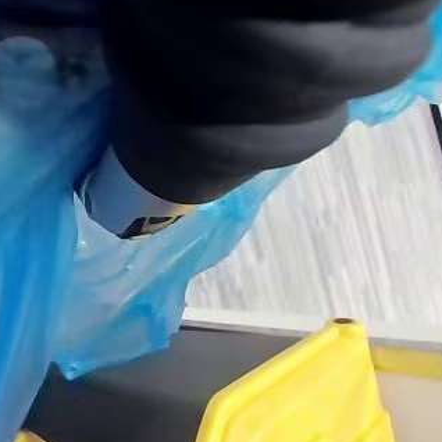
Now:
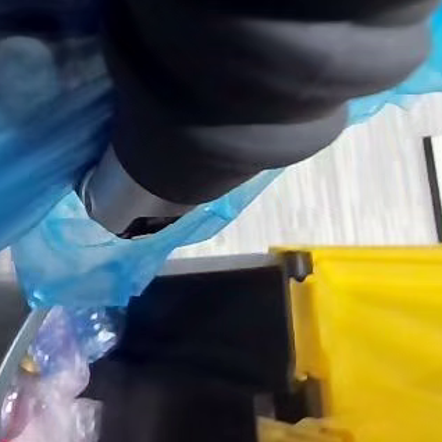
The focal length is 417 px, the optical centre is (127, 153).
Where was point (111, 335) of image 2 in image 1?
hidden
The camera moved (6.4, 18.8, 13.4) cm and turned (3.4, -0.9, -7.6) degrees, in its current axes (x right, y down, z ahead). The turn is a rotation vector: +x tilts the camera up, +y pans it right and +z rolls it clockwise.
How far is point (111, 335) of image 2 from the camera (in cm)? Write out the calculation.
Match in image 1: hidden, so can't triangulate
Depth ≈ 49.7 cm
